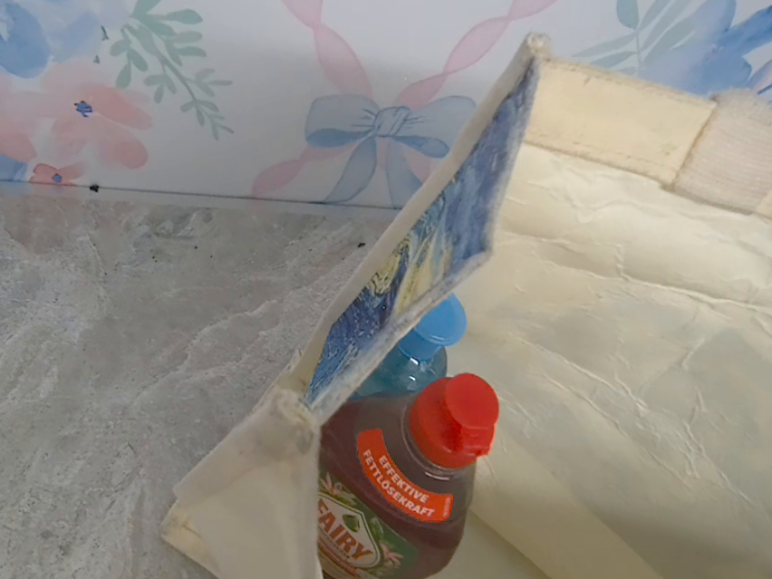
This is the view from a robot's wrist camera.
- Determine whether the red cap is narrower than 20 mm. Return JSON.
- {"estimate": false}
